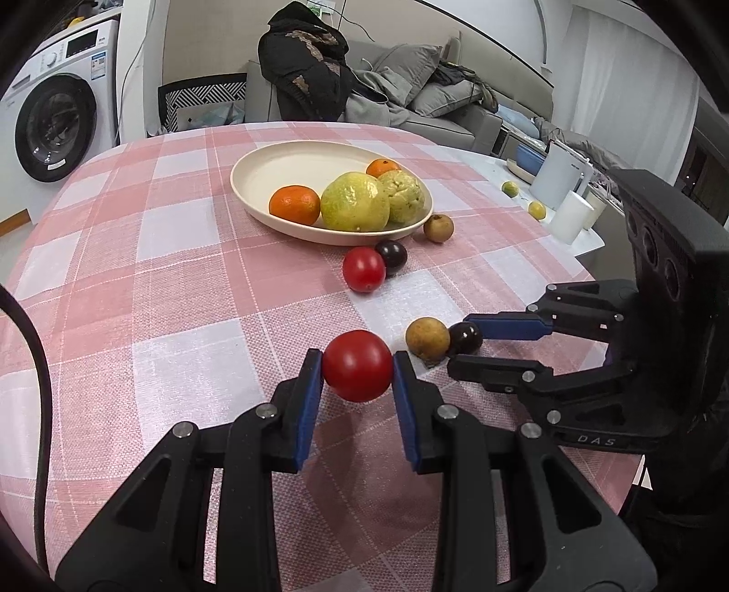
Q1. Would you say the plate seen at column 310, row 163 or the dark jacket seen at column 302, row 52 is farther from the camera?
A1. dark jacket

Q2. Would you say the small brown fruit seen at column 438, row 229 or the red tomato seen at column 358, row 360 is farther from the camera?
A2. small brown fruit

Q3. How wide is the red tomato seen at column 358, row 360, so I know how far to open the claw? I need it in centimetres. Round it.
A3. 3

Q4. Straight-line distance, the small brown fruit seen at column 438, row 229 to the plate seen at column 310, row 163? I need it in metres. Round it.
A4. 0.17

